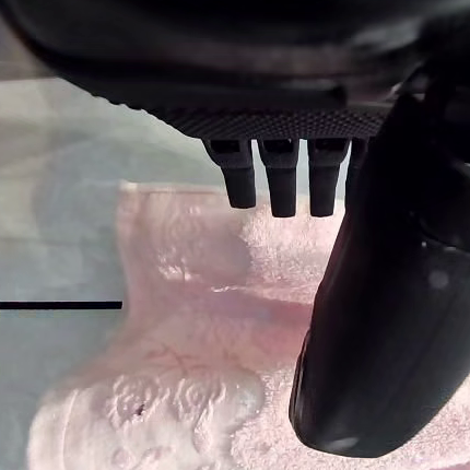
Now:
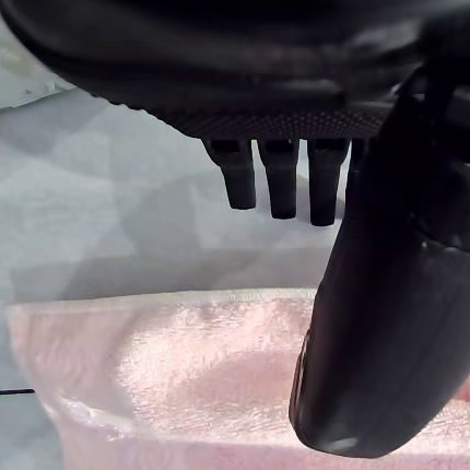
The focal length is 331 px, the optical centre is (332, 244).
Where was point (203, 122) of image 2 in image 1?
on the gripper
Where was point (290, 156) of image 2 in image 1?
on the gripper
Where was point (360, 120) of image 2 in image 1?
on the gripper
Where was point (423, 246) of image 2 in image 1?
on the gripper
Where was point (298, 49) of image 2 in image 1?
on the gripper
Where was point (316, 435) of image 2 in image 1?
on the gripper
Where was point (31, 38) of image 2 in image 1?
on the gripper
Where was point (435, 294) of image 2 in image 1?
on the gripper
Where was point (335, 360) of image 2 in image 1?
on the gripper
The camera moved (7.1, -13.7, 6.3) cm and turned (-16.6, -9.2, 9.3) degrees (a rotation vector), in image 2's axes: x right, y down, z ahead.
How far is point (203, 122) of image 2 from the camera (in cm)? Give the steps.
Same point in image 1: it moves with the camera, so can't triangulate
Estimated depth ≈ 7.1 cm
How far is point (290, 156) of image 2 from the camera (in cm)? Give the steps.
Same point in image 1: it moves with the camera, so can't triangulate
Estimated depth ≈ 14.2 cm
